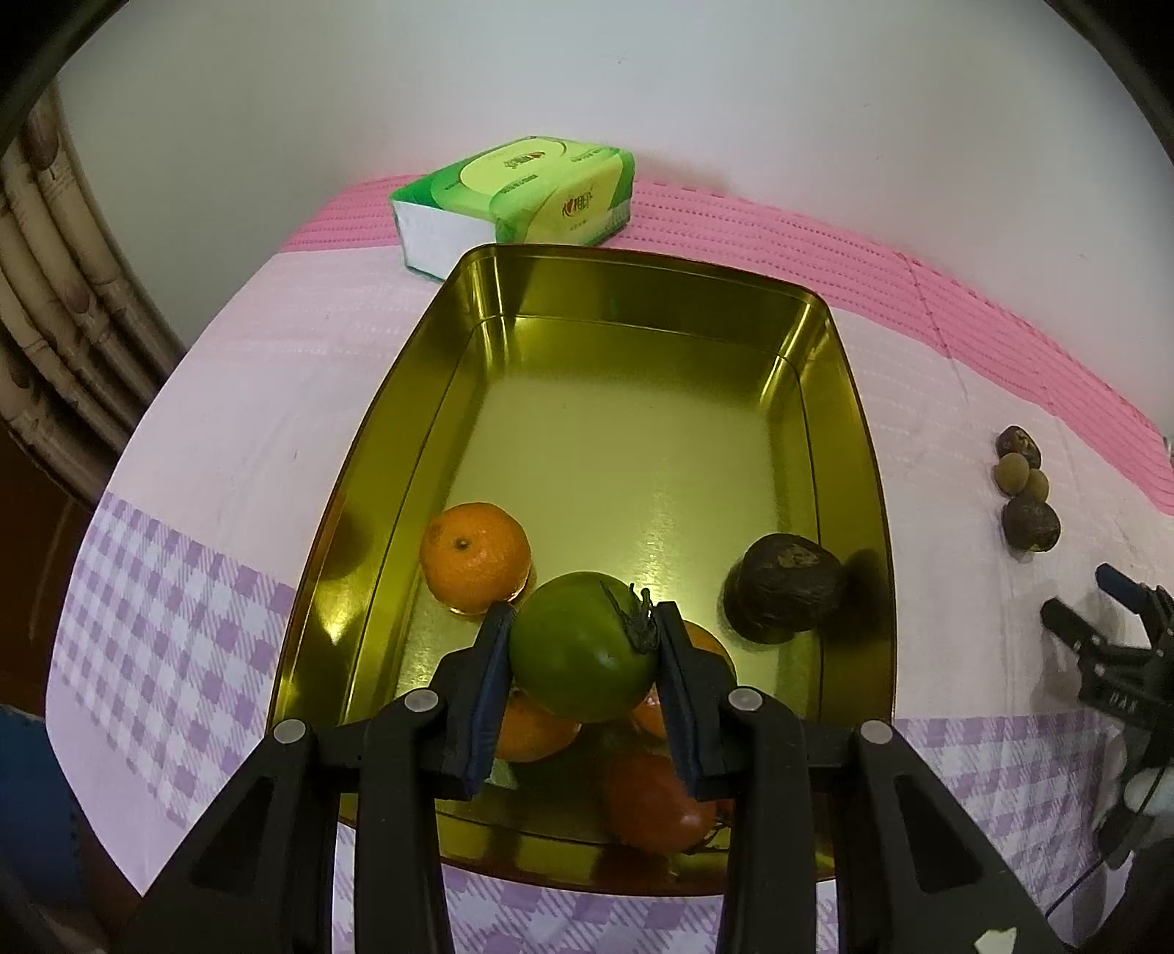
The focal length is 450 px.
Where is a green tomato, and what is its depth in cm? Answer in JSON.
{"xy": [580, 650], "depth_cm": 9.2}
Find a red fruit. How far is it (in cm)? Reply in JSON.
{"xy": [650, 804], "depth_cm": 10.7}
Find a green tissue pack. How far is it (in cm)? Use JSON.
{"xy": [525, 195], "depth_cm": 19.8}
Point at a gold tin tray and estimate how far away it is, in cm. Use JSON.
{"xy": [646, 294], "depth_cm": 20.7}
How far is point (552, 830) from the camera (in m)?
0.12
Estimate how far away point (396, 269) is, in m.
0.27
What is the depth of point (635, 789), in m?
0.11
